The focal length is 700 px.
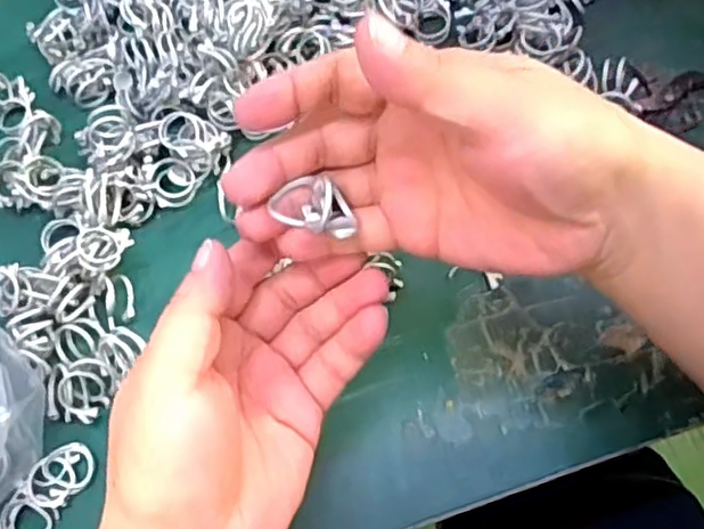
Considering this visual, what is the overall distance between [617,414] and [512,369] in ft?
0.171

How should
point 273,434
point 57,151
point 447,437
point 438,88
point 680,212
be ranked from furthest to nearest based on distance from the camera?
point 57,151 → point 447,437 → point 273,434 → point 680,212 → point 438,88

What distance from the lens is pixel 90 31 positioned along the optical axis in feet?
1.371

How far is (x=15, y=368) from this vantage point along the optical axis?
1.046ft

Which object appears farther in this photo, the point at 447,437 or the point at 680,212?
the point at 447,437

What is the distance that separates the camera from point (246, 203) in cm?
25.7

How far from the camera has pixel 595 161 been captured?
0.217 meters

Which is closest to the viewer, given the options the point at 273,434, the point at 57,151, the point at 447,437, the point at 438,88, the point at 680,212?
the point at 438,88

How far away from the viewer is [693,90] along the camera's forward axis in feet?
1.324

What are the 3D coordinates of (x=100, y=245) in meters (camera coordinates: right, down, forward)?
(-0.128, -0.009, 0.351)

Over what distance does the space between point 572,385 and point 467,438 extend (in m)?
0.057

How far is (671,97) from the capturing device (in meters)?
0.395

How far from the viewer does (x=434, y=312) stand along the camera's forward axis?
0.358 metres

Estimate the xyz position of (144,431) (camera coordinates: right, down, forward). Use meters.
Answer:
(-0.065, 0.052, 0.216)

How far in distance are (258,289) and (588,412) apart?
171mm

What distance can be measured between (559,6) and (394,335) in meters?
0.219

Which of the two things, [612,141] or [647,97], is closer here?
[612,141]

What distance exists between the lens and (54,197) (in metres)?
0.361

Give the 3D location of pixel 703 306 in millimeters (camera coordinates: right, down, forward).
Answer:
(117, 14, 244)

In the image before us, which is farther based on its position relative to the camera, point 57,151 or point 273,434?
point 57,151

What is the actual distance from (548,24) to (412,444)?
23.9cm

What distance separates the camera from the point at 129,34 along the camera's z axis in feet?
1.361

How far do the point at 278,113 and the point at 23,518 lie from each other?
0.734 feet
